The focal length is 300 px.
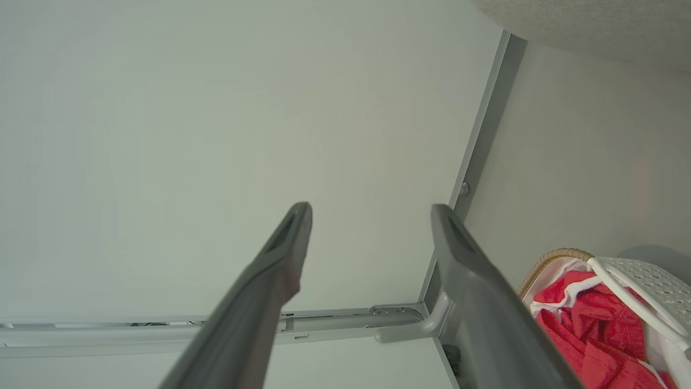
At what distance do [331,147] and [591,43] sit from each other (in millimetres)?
497

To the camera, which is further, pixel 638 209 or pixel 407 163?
pixel 407 163

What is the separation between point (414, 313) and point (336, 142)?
0.61 meters

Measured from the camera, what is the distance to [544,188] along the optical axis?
56.8 centimetres

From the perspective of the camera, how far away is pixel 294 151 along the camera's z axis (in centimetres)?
66.3

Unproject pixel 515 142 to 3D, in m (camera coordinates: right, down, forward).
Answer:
(0.382, -0.117, 0.650)

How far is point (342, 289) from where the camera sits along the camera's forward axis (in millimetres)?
892

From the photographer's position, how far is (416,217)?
799 millimetres

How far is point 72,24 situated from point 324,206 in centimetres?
56.3

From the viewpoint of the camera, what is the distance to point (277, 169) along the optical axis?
0.68 meters

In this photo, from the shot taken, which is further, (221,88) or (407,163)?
(407,163)

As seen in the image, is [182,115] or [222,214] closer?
[182,115]

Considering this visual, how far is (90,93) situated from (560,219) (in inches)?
34.52

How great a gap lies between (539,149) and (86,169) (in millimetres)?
900

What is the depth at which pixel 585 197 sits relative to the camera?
482mm

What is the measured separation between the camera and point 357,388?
0.70 m

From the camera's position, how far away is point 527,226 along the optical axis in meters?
0.61

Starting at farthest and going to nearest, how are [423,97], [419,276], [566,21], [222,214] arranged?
1. [419,276]
2. [222,214]
3. [423,97]
4. [566,21]

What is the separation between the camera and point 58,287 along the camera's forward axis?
2.352 feet

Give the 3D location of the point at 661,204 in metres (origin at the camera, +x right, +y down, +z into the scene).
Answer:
(0.426, 0.014, 0.370)

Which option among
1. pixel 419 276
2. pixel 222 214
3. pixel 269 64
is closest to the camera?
pixel 269 64

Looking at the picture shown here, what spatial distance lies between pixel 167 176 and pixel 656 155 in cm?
83.6

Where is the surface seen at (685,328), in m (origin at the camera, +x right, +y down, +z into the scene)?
(0.302, 0.120, 0.239)
